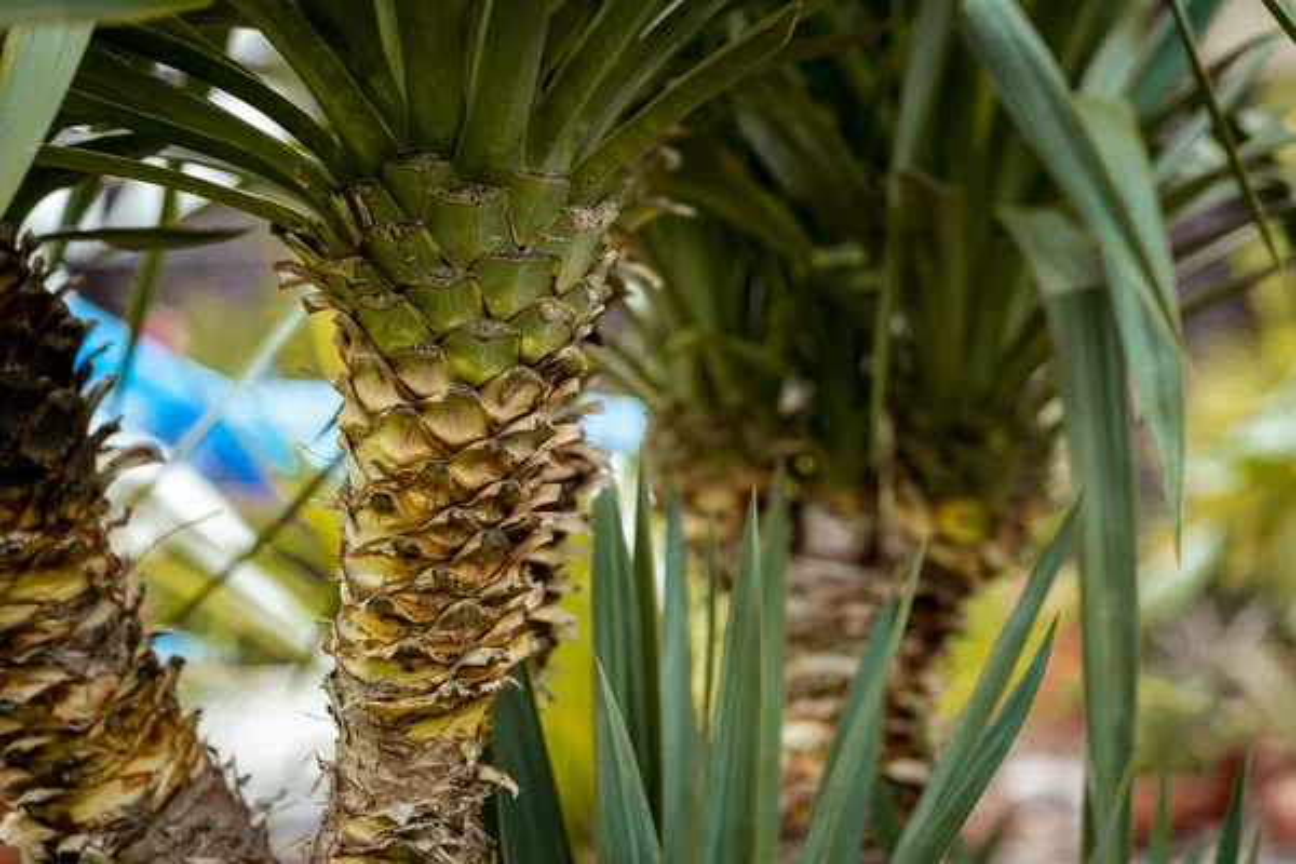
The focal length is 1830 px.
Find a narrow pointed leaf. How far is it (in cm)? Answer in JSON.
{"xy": [1124, 294], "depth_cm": 110.9}
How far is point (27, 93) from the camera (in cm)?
76.5
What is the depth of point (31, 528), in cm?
96.7
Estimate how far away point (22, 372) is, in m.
0.964
